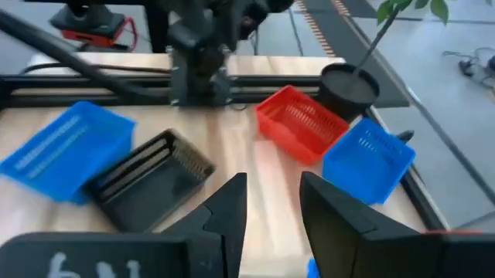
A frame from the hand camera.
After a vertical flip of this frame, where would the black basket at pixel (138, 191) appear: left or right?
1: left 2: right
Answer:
1
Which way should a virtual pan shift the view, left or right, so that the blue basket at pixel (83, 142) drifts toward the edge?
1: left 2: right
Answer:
2
